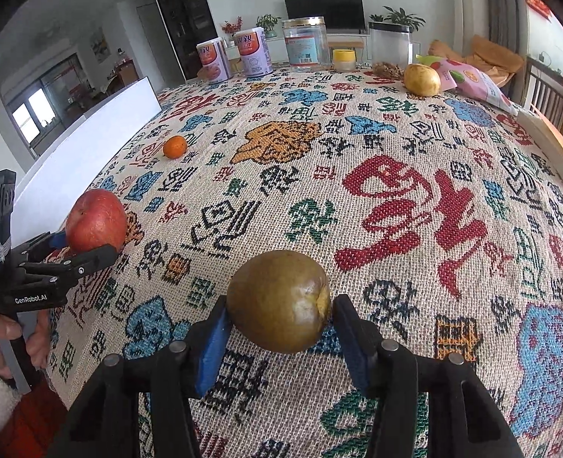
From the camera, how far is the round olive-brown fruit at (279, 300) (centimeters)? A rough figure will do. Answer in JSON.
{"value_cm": 9}
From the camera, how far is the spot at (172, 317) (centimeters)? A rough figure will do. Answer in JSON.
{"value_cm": 14}
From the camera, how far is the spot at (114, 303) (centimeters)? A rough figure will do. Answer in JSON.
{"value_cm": 15}
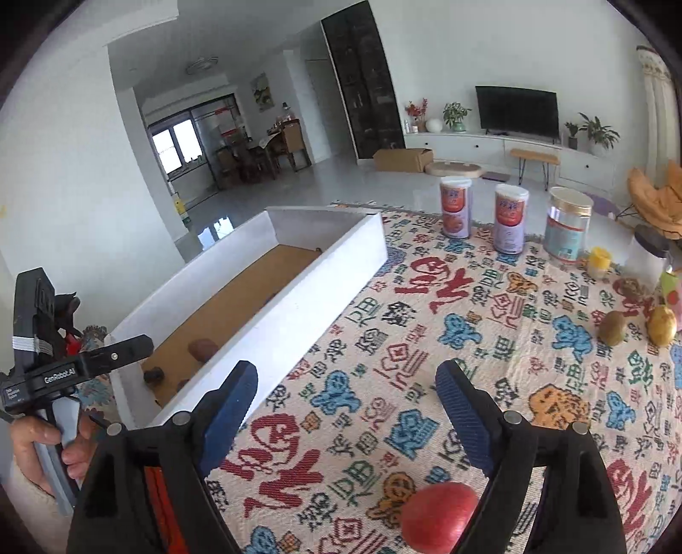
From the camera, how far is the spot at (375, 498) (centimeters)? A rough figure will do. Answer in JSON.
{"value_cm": 18}
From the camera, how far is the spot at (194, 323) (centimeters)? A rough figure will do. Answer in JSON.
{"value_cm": 45}
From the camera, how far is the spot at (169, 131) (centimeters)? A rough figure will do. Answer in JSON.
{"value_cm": 356}
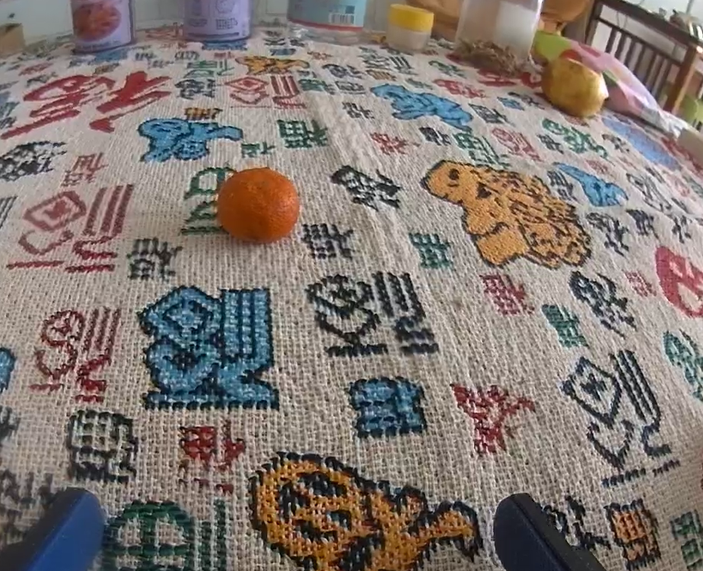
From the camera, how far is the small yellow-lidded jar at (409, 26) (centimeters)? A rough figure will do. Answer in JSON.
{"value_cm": 43}
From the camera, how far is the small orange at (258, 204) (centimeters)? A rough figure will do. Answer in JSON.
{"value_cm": 17}
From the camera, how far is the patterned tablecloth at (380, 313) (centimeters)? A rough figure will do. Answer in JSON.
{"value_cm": 16}
